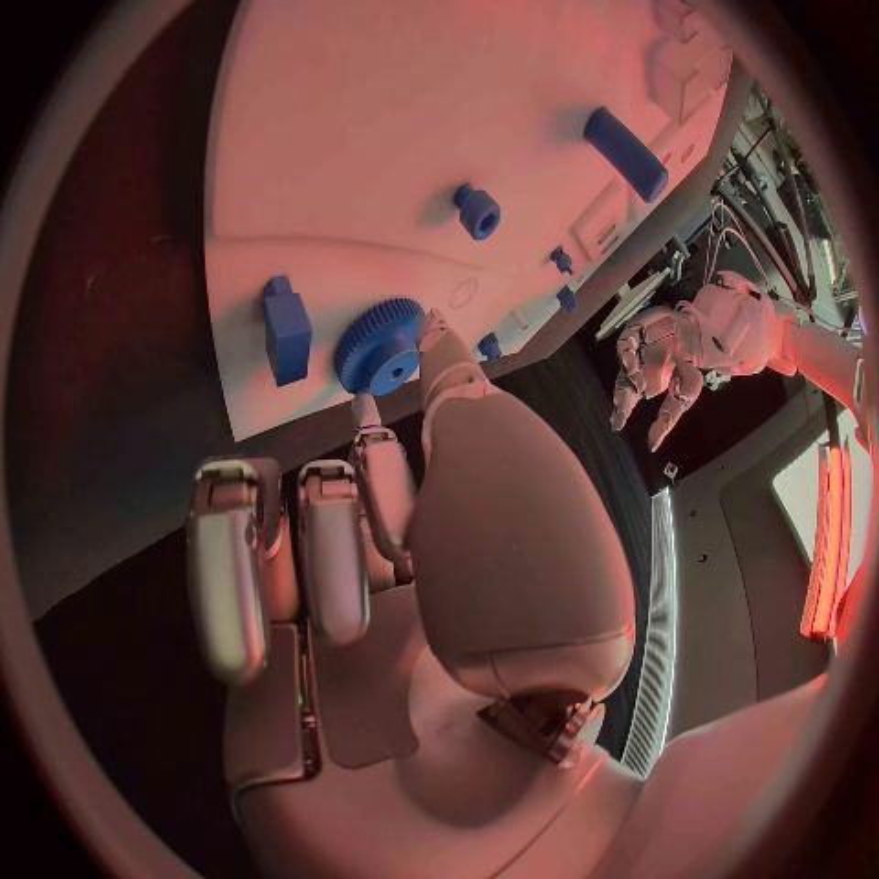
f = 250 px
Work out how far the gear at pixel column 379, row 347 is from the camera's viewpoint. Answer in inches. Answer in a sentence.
The camera sees the gear at pixel column 379, row 347 at a depth of 4.9 inches.

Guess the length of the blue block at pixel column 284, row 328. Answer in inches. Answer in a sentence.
Measured end to end, the blue block at pixel column 284, row 328 is approximately 1.2 inches.

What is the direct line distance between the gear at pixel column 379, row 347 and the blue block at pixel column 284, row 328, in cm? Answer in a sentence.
distance from the gear at pixel column 379, row 347 to the blue block at pixel column 284, row 328 is roughly 6.3 centimetres

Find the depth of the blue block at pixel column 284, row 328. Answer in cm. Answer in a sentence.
The depth of the blue block at pixel column 284, row 328 is 6.4 centimetres.

